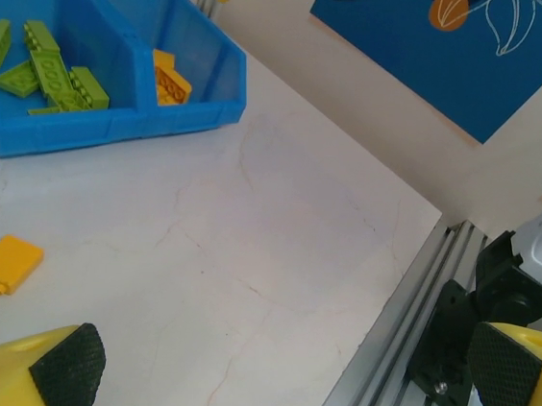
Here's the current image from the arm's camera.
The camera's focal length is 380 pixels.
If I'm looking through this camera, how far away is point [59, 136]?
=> It's 37.3 centimeters away.
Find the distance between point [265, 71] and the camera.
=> 77.2 centimeters.
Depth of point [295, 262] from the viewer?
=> 44.3 centimeters, roughly.
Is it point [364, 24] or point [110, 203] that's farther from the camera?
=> Point [364, 24] lies farther out.
